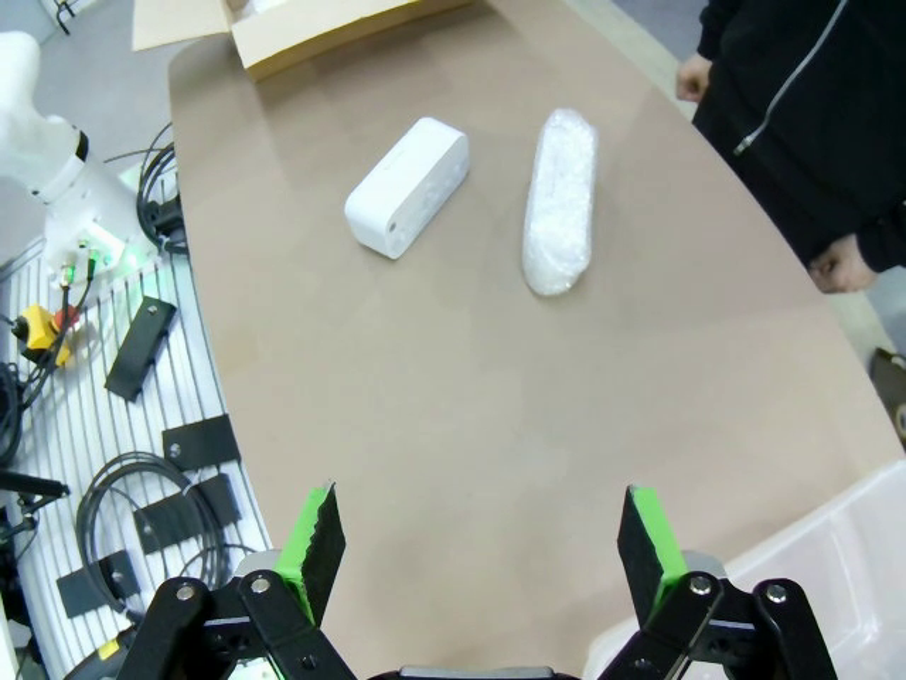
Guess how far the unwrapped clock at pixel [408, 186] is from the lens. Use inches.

17.2in.

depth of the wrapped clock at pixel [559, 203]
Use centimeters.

41.1cm.

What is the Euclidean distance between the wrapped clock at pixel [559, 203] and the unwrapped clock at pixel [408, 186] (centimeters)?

13.3cm.

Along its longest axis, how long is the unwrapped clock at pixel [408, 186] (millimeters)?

141mm.

